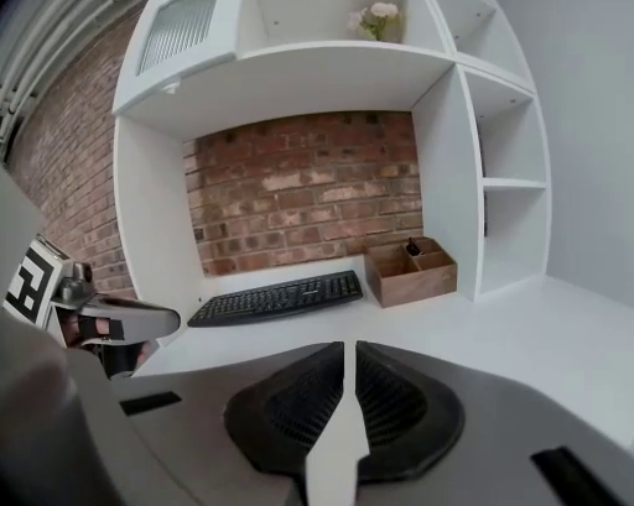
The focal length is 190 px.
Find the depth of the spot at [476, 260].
approximately 30 cm

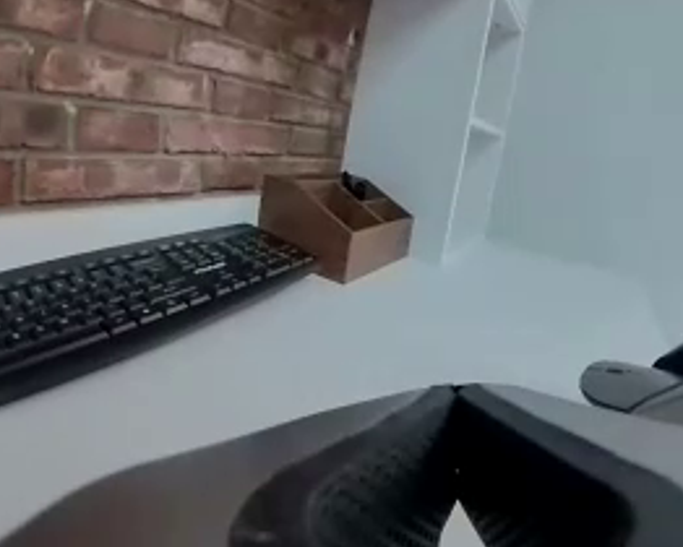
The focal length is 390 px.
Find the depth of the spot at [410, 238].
approximately 67 cm

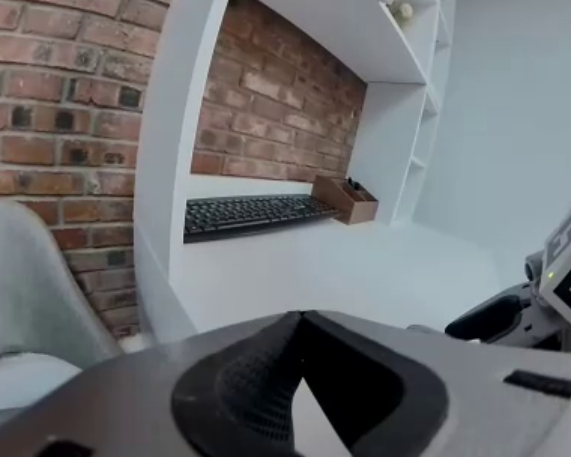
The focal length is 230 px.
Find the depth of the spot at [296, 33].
approximately 54 cm

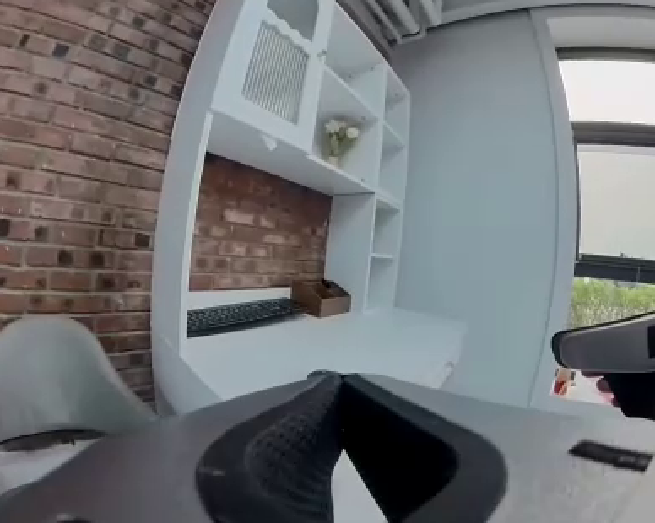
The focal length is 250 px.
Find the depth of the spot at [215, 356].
approximately 50 cm

